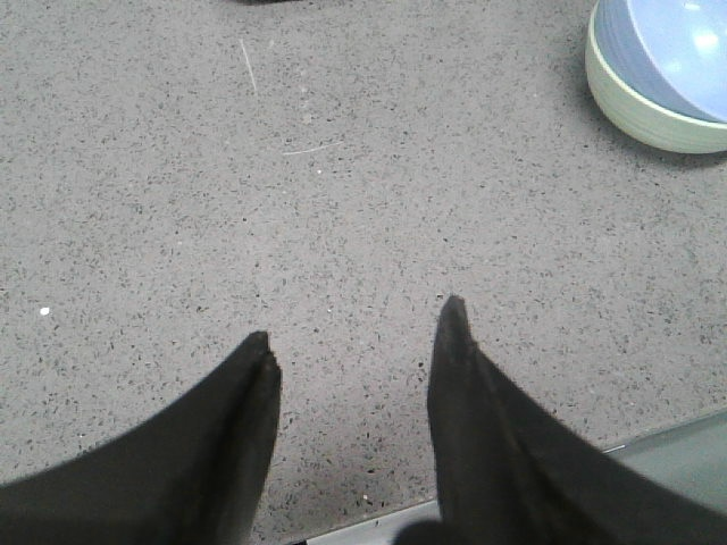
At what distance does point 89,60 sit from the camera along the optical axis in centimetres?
41.1

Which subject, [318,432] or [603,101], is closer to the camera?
[318,432]

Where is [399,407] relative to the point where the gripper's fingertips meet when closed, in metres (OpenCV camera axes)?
(0.019, 0.049, 0.176)

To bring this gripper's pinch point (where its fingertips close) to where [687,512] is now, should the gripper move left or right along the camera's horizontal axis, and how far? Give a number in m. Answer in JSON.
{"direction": "right", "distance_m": 0.034}

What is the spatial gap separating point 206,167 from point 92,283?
99mm

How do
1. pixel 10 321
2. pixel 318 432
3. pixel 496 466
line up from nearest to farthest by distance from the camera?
pixel 496 466 < pixel 318 432 < pixel 10 321

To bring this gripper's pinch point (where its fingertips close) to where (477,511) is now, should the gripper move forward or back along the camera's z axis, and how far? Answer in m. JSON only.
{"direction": "back", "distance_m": 0.031}

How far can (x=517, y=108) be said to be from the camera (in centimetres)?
38.7

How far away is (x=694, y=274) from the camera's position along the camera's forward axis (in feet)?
1.07

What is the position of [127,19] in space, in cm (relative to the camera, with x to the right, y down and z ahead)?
(-18.1, -17.6, 43.2)

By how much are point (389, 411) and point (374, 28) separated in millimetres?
284

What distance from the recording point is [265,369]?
9.8 cm

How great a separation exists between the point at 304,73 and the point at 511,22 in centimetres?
16.3

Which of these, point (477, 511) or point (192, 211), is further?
point (192, 211)

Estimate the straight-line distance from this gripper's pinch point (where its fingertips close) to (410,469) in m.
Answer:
0.18

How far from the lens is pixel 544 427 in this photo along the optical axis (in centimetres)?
8.0

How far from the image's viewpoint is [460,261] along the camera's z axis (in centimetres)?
33.2

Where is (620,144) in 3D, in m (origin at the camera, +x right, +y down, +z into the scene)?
(0.169, -0.069, 0.371)

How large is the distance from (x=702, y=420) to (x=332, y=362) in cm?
19.1

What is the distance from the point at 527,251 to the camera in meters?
0.33

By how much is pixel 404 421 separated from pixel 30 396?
196 mm

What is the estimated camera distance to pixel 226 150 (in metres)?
0.37

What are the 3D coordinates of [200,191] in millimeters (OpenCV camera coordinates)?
(-104, -37, 357)

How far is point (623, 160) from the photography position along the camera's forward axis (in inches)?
14.38

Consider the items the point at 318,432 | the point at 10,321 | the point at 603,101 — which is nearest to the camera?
the point at 318,432

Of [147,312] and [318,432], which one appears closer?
[318,432]

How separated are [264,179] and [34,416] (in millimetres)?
181
